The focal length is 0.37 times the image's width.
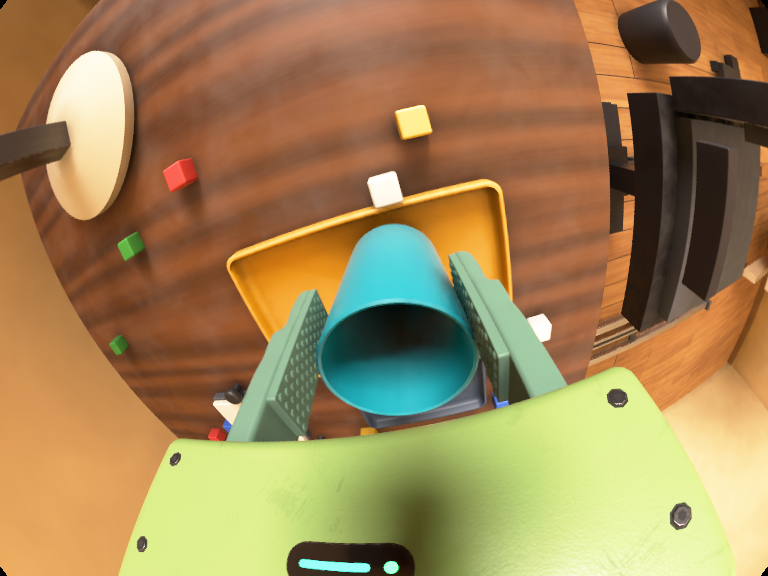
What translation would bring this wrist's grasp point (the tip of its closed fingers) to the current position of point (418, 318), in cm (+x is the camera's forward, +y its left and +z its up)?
(4.2, -2.2, -2.2)

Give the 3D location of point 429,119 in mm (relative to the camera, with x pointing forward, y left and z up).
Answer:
(173, -32, 117)

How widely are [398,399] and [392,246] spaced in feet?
0.256

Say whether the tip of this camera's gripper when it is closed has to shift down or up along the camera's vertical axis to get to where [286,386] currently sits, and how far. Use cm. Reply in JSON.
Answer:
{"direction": "down", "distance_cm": 3.5}

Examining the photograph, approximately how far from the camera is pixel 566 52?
136 millimetres

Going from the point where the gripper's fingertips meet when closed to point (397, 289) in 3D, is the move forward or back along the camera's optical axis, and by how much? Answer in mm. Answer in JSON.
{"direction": "back", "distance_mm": 43}

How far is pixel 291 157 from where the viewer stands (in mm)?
185

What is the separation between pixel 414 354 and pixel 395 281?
6.8 centimetres

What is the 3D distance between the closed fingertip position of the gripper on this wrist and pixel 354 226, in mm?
79

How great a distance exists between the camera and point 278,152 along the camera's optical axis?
0.600 feet

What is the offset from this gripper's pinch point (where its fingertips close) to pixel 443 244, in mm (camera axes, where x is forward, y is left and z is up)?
(69, -45, 31)

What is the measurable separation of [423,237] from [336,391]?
0.106m

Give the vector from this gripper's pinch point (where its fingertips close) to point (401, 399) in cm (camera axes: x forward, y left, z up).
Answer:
(-0.9, -0.8, -5.8)

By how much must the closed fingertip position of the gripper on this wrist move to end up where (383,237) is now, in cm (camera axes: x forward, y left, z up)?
(1.5, 0.1, 2.7)

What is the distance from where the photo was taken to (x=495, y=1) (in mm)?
122

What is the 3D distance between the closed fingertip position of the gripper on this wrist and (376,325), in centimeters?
4.7

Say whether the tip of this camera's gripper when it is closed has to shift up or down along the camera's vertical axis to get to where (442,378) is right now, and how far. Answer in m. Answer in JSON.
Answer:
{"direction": "down", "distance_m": 0.047}

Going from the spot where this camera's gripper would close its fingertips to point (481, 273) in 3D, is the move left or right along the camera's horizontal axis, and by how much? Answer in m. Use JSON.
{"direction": "right", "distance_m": 0.038}

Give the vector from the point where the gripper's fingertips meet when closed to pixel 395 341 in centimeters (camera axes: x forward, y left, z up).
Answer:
(2.9, -0.6, -3.5)

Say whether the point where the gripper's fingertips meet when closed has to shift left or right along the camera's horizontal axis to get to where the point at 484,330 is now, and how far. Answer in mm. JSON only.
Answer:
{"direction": "right", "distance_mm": 29}
